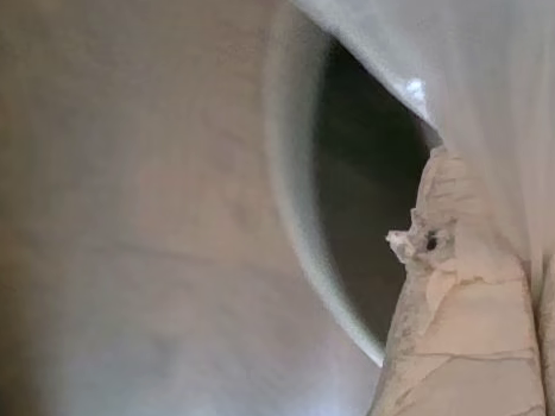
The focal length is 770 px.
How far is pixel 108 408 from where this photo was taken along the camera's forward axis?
727 mm

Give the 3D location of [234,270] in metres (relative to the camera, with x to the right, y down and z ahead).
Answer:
(-0.030, 0.048, 0.616)

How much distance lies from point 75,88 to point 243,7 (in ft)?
0.434

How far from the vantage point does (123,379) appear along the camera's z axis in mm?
704

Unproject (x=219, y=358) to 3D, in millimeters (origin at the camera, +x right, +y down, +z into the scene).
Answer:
(-45, 125, 671)

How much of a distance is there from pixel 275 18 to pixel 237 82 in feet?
0.175

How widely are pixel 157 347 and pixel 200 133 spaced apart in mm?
211

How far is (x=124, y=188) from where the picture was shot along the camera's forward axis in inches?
23.33

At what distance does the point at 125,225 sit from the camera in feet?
2.005

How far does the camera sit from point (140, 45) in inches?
20.69

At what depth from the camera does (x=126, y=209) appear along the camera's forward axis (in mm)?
602

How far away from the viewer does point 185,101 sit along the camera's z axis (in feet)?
1.779

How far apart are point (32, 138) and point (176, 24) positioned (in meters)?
0.142

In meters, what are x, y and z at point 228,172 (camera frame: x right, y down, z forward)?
(-0.032, -0.025, 0.568)

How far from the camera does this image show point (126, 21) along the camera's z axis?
518 millimetres

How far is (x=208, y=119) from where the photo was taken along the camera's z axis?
547mm
